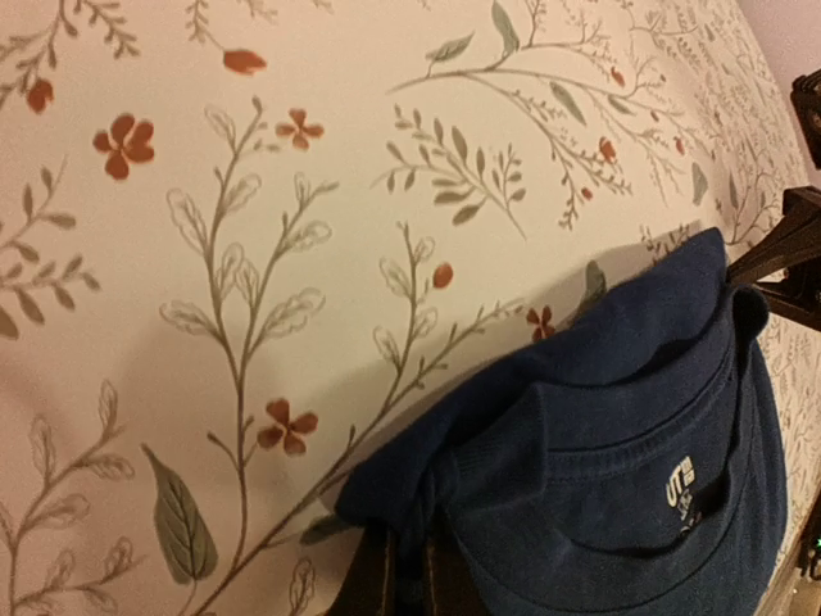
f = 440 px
(1) Work out how far the gripper fingertips are from the navy garment at [603, 469].
a) 31 millimeters b) 67 millimeters
Solution: b)
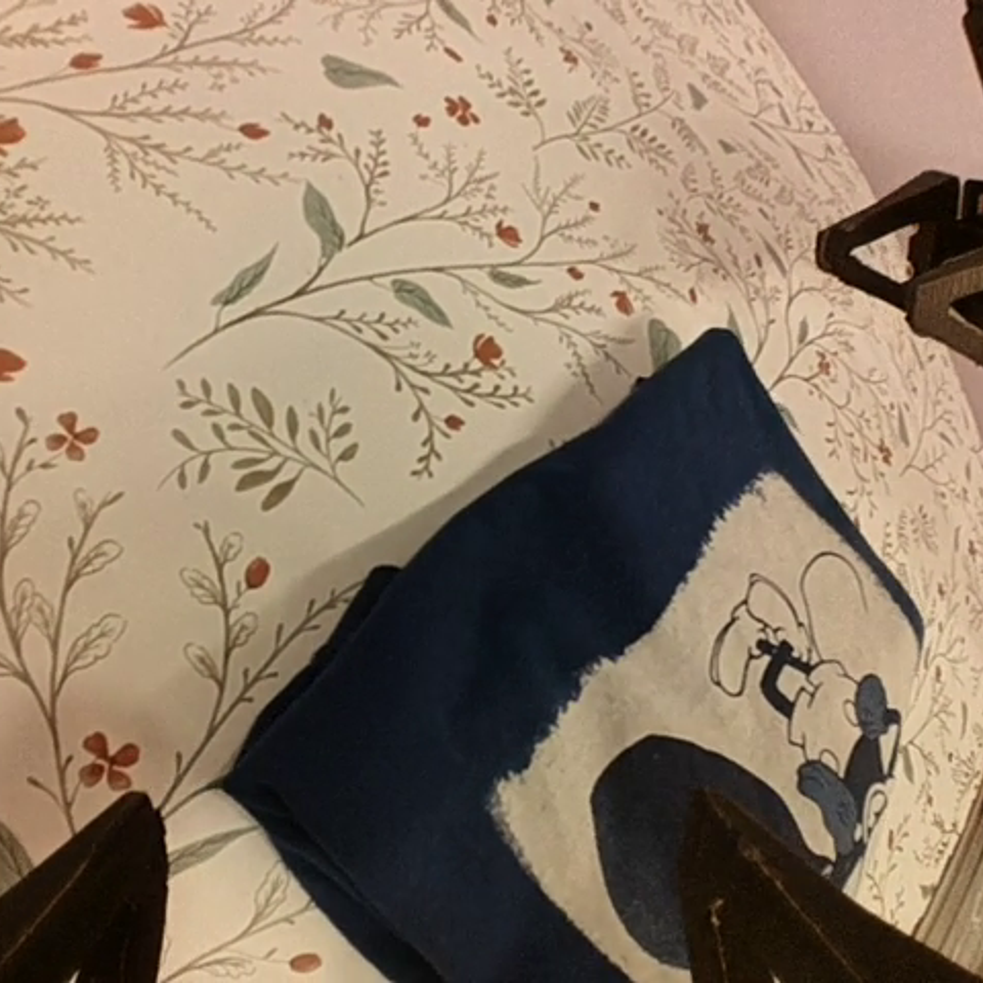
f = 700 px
(2) Work out how far the gripper fingertips are from the navy cloth at [412, 766].
a) 56 millimeters b) 116 millimeters
Solution: a)
